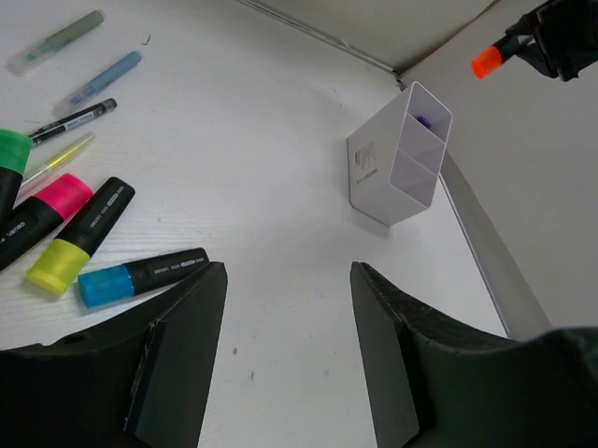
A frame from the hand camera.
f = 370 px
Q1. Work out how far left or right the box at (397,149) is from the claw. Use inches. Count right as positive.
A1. +5

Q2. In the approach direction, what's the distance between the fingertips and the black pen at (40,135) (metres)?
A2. 0.15

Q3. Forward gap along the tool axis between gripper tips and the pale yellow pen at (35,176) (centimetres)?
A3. 12

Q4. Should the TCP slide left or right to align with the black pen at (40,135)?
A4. left

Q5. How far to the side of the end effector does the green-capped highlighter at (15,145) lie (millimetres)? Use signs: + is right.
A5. -194

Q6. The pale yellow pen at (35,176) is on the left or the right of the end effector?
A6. left

